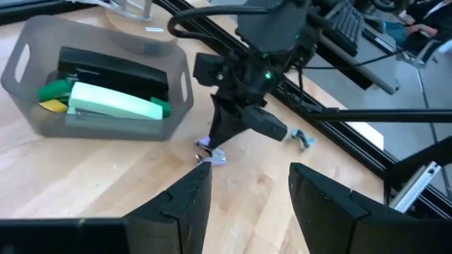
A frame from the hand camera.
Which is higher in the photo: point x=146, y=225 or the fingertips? the fingertips
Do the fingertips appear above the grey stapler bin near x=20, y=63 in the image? no
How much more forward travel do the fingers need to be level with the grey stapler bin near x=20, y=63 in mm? 174
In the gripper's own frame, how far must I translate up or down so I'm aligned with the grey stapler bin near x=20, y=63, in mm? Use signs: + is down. -37
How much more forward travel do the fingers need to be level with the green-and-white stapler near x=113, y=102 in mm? 184
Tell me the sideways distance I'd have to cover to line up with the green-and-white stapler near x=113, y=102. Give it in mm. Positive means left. +155
